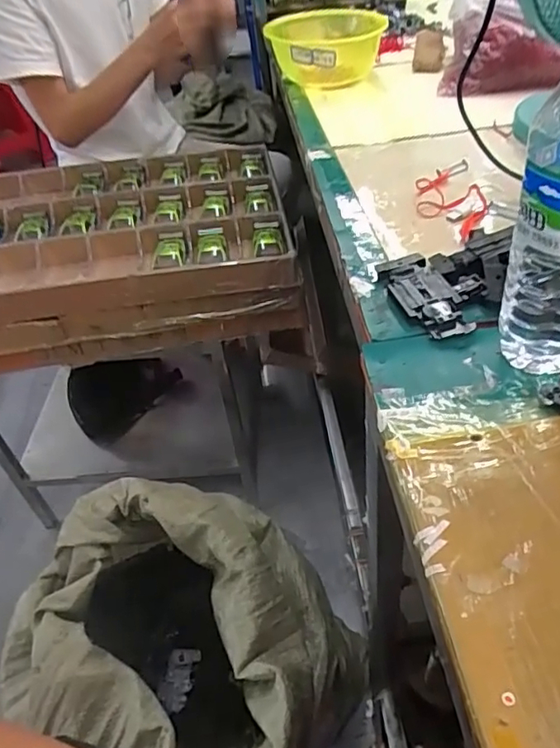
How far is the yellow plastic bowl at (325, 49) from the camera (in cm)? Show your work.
Endpoints: (262, 29), (387, 28)
Actual span ≈ 20.7 cm
Span in pixels = √((387 − 262)² + (29 − 28)²) = 125 px
Focal length ≈ 580 px
Distance = focal length × actual span ÷ span in pixels = 580 × 20.7 ÷ 125 = 96.0 cm
